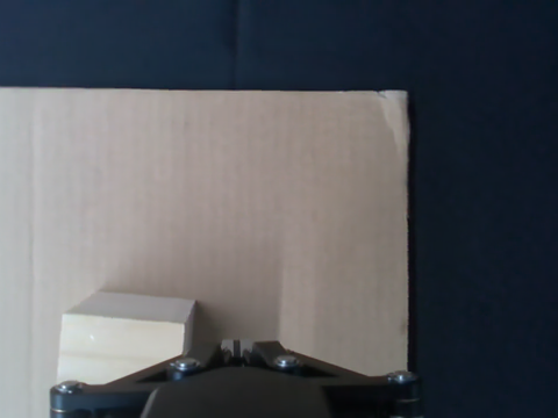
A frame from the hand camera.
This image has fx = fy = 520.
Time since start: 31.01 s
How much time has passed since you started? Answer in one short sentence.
31.01 s have passed since I started.
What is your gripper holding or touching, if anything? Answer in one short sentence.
My gripper doesn't appear to be holding anything.
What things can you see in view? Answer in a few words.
A pale block, a cardboard sheet, a dark surface and a black gripper.
If I'm looking through this camera, how far away is the point at column 154, row 99? Reply in plain English.
It's about 31.5 centimeters away.
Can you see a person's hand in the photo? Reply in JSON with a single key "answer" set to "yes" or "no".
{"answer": "no"}
For my depth test, please say which of the block at column 127, row 337 and the point at column 371, row 81 is the farther object. Reply in plain English.
The point at column 371, row 81 is the farther one.
